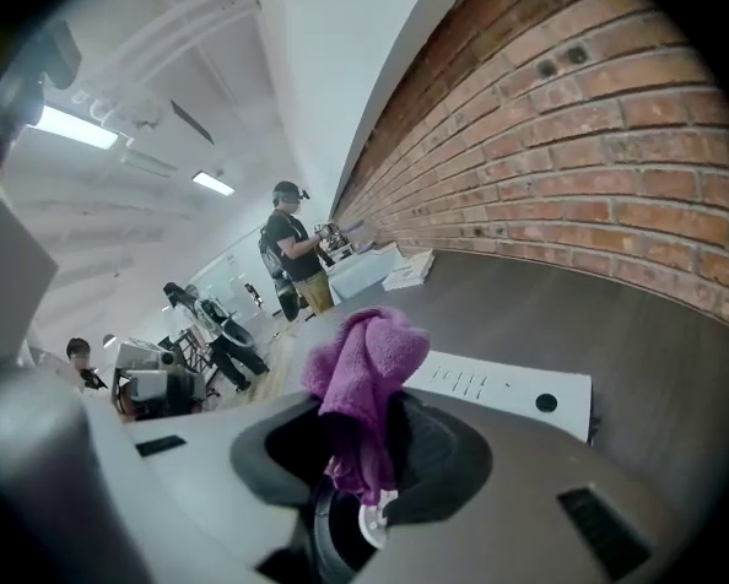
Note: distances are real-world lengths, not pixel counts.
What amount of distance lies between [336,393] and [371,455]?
0.138ft

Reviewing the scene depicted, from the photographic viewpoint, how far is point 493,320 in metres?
0.352

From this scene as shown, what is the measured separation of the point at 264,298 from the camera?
437.0 cm

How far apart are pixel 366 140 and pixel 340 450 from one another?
1165mm

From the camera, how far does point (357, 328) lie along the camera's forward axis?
10.3 cm

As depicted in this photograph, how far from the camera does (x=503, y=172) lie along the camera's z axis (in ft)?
1.241

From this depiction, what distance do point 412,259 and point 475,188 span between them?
0.403 metres

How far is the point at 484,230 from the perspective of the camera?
0.563 m

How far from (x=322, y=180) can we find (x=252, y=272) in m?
3.169

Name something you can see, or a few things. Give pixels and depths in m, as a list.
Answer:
- cloth (363,352): 0.092 m

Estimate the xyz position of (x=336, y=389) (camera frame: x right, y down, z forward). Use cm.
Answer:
(-1.3, 4.5, 7.8)

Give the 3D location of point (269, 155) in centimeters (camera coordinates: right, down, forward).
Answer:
(-179.5, -261.4, 282.1)

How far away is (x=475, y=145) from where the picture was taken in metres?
0.403

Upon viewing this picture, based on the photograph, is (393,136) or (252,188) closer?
(393,136)

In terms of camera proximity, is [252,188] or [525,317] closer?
[525,317]

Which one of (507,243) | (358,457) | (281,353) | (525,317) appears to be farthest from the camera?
(281,353)

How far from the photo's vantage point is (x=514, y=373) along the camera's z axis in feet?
0.548

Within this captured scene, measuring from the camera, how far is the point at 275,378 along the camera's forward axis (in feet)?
6.513
